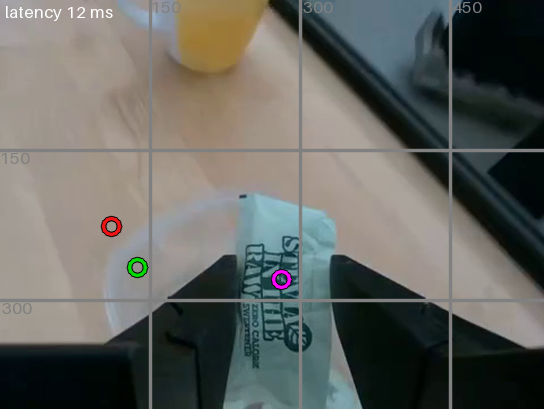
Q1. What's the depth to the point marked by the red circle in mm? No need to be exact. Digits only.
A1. 199

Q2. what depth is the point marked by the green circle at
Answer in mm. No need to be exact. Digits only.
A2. 191

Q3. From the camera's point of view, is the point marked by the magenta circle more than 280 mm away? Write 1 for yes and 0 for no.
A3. 0

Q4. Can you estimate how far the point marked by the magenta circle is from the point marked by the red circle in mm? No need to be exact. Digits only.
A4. 125

